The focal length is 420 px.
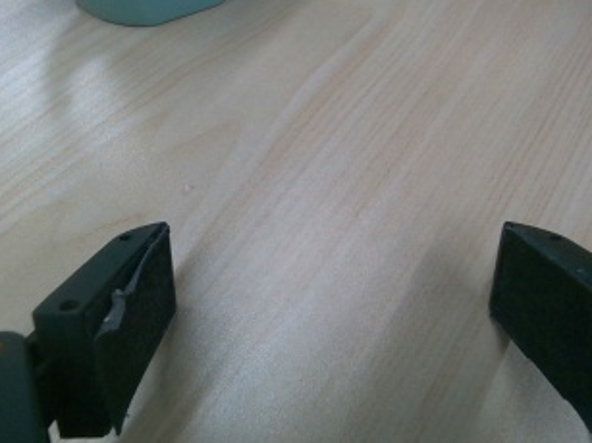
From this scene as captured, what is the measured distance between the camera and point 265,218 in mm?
116

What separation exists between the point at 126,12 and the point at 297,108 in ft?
0.240

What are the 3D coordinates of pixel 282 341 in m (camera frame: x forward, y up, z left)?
(0.100, -0.029, 0.003)

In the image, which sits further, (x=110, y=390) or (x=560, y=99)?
(x=560, y=99)

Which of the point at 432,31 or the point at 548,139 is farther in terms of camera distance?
the point at 432,31

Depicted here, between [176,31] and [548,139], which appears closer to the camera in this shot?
[548,139]

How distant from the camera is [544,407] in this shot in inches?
3.70

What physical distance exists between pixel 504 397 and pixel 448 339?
0.017 meters

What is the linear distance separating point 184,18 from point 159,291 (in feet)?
0.385

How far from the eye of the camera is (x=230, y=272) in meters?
0.108

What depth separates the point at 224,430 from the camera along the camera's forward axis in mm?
90

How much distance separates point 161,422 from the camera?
90 mm

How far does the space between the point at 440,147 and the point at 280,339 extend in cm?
7.6

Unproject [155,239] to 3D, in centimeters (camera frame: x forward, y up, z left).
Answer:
(8.3, -0.4, 2.8)

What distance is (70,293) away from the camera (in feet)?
0.209

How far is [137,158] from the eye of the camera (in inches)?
4.89

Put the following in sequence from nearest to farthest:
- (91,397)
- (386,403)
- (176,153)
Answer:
(91,397)
(386,403)
(176,153)

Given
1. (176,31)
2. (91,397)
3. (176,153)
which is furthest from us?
(176,31)

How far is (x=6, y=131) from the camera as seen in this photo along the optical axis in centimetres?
12.8

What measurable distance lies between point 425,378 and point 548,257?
0.136 ft

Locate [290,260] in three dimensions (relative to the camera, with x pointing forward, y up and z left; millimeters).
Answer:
(110, -10, 2)

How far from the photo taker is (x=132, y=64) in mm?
144

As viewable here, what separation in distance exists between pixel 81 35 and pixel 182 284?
108mm
